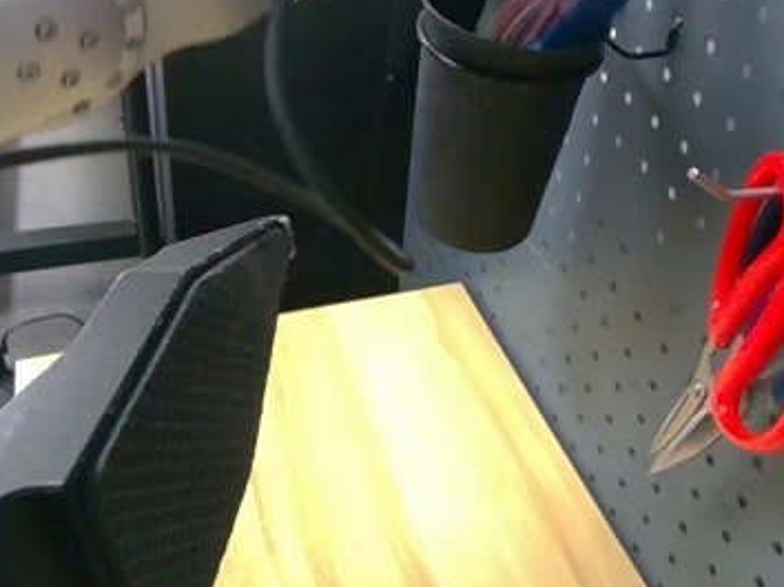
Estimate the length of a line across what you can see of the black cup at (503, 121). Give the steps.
True span: about 6.9 cm
Opposite edges: (416, 85), (561, 146)
Span in the image = sqrt((561 - 416)^2 + (146 - 85)^2) = 157 px
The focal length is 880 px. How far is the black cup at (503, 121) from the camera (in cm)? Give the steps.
Depth = focal length * true span / span in the image = 880 * 6.9 / 157 = 38.7 cm
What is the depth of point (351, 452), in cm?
50.1
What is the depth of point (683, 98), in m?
0.372
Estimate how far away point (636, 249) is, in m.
0.423
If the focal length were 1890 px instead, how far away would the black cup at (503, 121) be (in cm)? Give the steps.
Depth = focal length * true span / span in the image = 1890 * 6.9 / 157 = 83.1 cm
